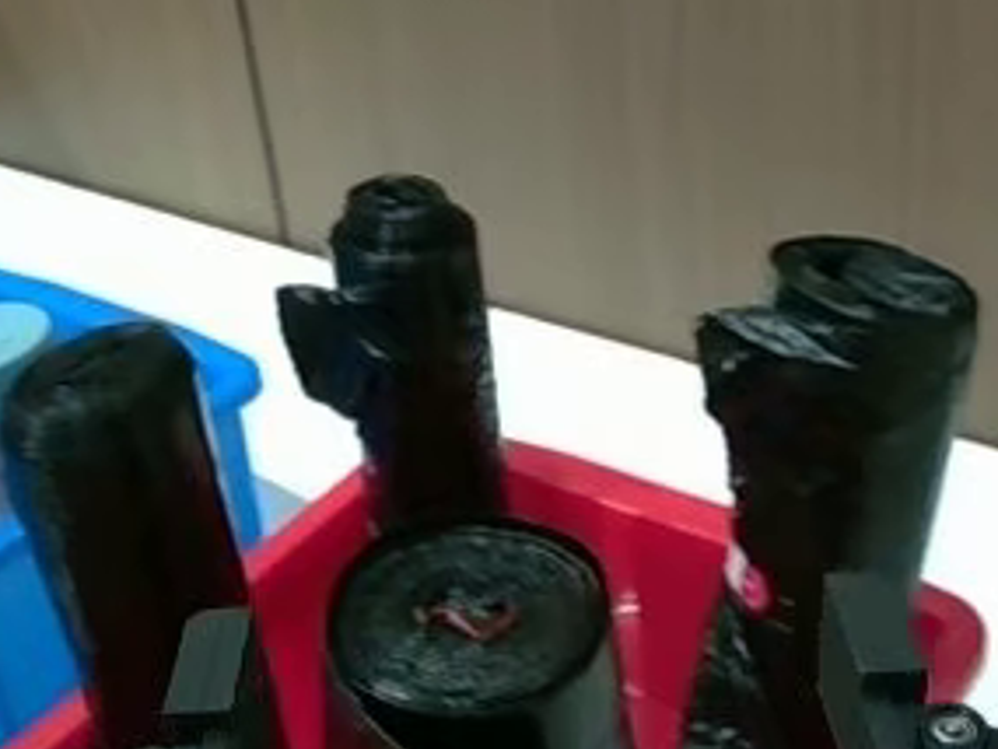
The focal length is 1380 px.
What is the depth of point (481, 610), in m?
0.212
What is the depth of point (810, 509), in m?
0.292
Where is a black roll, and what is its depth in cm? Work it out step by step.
Location: (481, 740)
Endpoints: (332, 744), (620, 704)
Apparent size = √((620 - 332)² + (744 - 704)²) = 291 px
Actual size ≈ 4.4 cm
Depth = focal length × actual size / apparent size = 1380 × 4.4 / 291 = 20.9 cm
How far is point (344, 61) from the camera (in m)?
0.627
